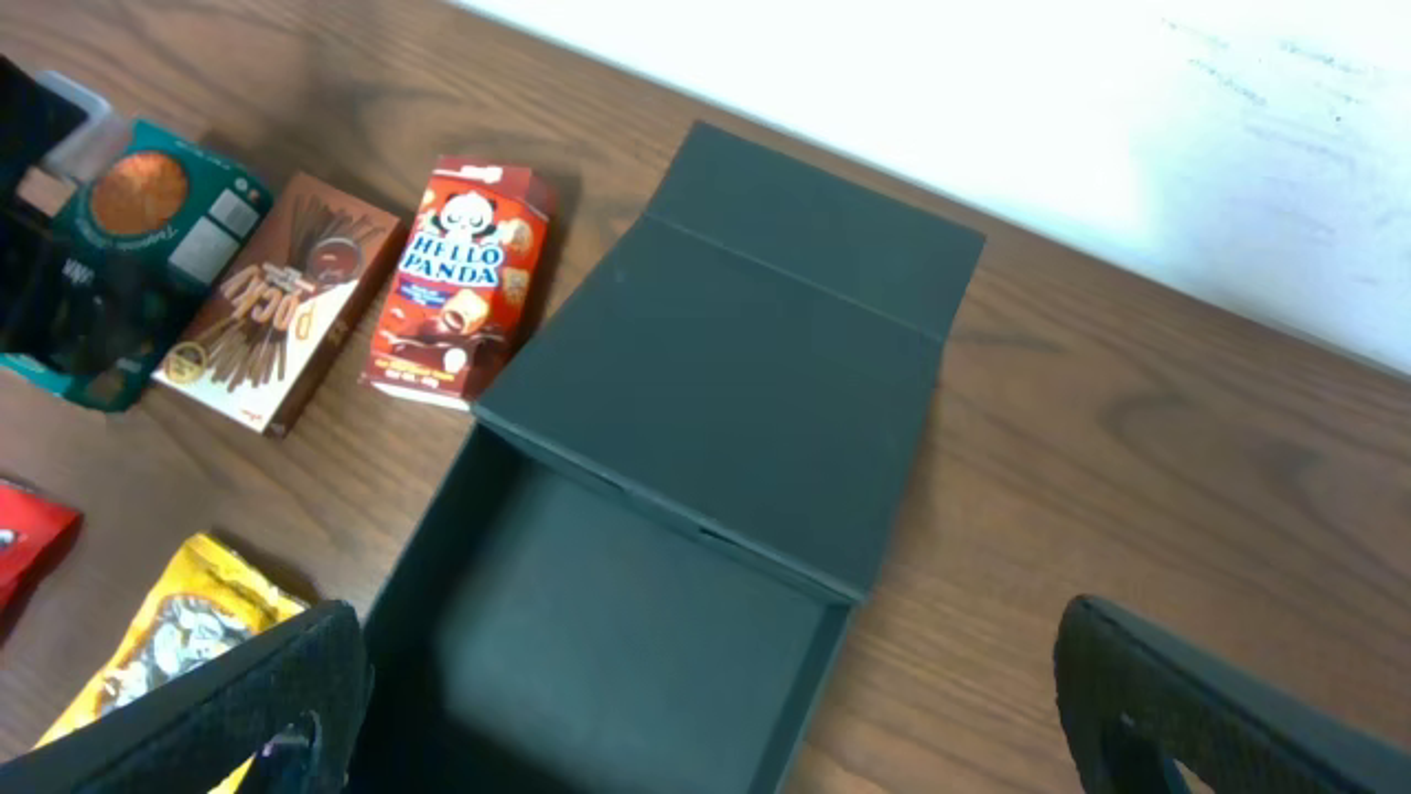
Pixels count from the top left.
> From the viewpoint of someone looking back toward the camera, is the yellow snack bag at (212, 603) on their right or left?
Right
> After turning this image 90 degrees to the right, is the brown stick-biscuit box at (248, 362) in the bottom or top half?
Top
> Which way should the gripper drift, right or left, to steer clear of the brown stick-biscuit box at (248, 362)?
Right
